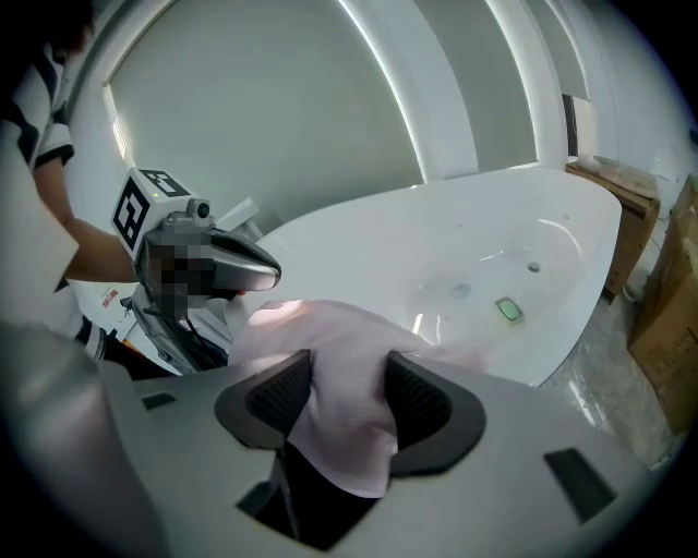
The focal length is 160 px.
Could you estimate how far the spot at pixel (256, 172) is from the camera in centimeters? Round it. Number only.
68
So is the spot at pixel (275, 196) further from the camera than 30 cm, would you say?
yes
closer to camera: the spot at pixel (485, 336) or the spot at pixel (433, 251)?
spot at pixel (485, 336)
